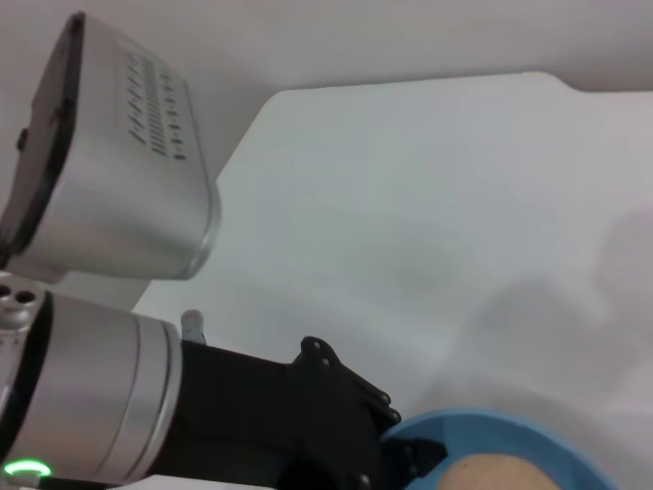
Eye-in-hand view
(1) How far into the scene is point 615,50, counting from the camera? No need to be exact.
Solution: Maybe 18 inches.
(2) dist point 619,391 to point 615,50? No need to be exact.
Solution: I'd say 10 inches.
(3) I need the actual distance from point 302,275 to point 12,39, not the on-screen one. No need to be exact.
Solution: Looks like 21 inches.
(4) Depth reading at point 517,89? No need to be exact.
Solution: I'd say 20 inches.
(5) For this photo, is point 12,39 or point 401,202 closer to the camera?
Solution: Point 401,202 is nearer the lens.
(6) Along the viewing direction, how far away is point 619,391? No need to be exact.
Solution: That's 13 inches.
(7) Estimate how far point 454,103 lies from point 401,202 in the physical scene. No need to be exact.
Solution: Straight line: 4 inches.
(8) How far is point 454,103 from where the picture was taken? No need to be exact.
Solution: Point 454,103 sits about 22 inches away.
